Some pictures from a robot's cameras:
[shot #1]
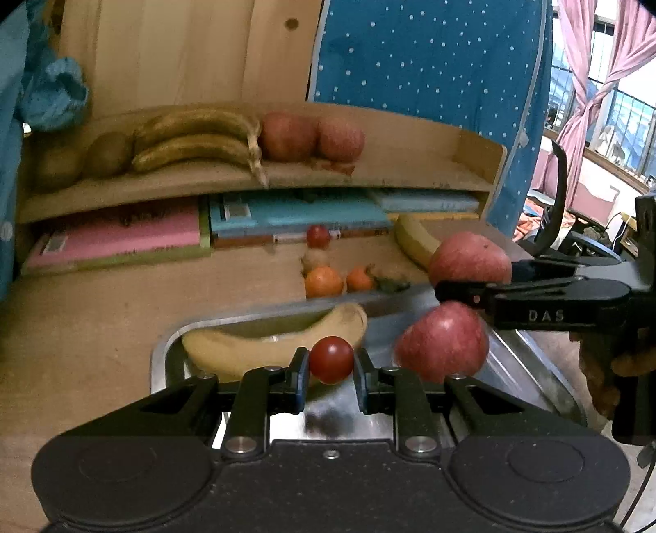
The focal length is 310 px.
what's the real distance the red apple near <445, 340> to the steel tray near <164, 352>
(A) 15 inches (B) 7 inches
B
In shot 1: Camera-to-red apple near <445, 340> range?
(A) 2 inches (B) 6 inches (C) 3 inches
B
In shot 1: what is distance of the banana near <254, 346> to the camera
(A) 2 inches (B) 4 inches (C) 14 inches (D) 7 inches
D
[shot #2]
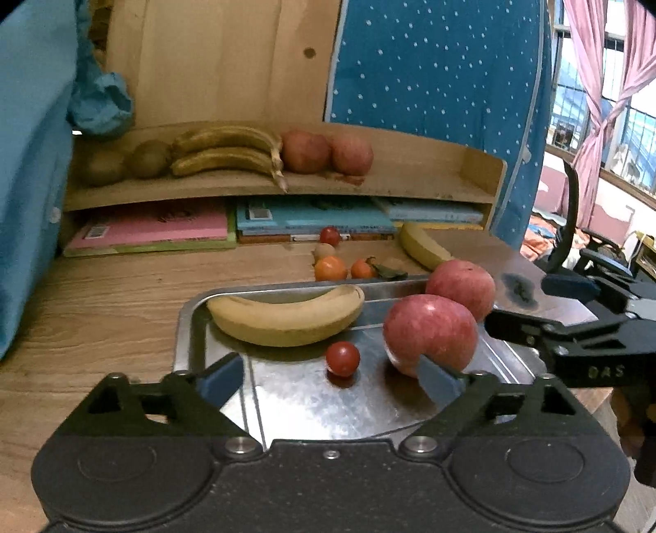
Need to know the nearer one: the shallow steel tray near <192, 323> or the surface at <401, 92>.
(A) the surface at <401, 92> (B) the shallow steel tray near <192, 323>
B
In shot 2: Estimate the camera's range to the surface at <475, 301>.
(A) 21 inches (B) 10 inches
B
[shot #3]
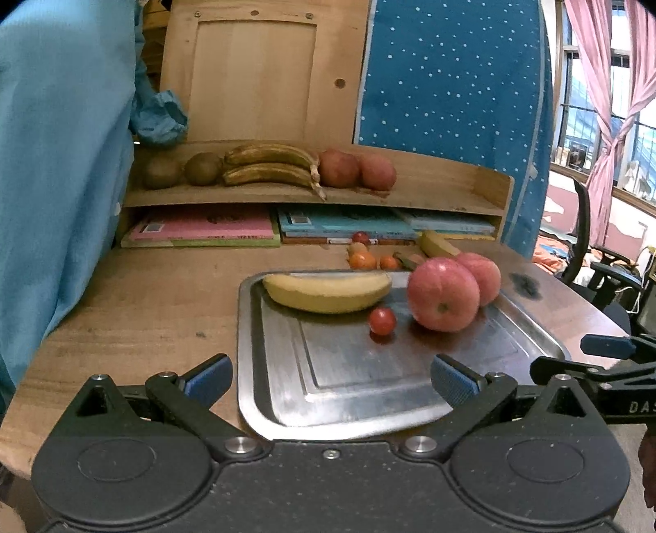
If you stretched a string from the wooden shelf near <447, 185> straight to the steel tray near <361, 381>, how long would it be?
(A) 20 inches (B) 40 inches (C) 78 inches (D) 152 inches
A
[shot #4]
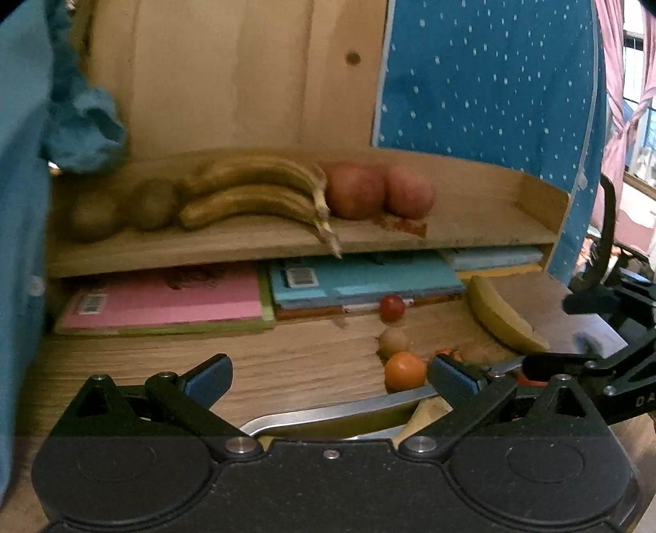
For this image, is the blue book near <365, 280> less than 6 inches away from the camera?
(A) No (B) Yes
A
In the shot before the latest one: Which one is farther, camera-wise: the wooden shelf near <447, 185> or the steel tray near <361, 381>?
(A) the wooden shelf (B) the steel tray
A
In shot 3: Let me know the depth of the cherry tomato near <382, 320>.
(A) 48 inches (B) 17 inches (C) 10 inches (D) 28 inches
C
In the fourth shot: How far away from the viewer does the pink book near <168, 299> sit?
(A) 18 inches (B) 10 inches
B
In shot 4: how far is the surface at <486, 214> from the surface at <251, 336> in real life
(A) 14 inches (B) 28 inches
A
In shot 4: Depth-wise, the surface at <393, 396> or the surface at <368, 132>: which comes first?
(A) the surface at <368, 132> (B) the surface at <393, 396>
B
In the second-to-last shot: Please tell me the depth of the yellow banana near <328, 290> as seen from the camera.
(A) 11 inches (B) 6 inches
A
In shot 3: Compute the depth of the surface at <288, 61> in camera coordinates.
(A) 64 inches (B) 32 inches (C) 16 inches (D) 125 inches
C
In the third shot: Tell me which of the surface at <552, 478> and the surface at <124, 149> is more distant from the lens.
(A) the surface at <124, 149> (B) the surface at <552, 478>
A
